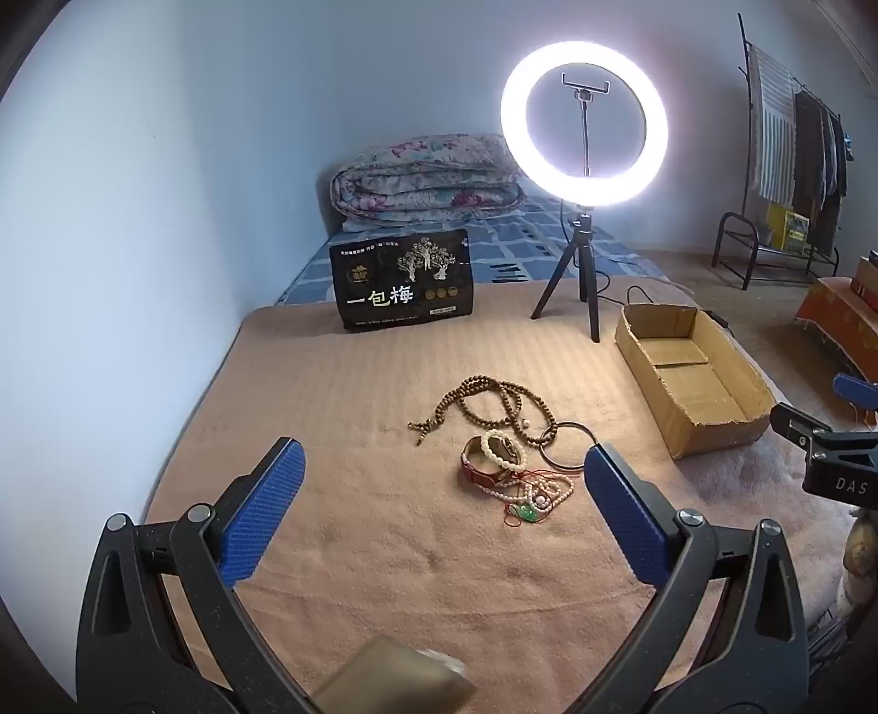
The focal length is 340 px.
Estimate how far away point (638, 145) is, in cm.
38.0
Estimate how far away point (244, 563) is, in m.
0.06
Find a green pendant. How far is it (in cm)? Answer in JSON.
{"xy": [527, 510], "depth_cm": 29.8}
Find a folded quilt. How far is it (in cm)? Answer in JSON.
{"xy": [425, 182], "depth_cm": 111.8}
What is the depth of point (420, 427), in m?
0.40
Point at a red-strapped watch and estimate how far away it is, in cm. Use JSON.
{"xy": [479, 475], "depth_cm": 32.1}
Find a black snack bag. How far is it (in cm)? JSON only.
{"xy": [403, 280], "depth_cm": 56.5}
